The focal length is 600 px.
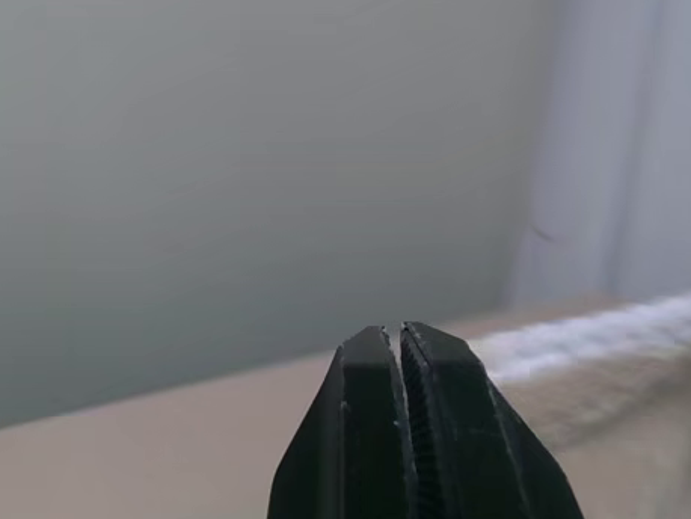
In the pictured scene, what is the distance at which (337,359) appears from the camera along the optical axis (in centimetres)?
8.3

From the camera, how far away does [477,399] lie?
0.072m

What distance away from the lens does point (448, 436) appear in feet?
0.218

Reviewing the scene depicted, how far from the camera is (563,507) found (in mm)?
62

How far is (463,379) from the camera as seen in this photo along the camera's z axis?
75mm

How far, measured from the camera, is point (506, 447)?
6.6 cm

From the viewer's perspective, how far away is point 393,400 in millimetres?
74

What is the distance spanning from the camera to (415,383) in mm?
78

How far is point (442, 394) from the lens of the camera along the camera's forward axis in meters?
0.072
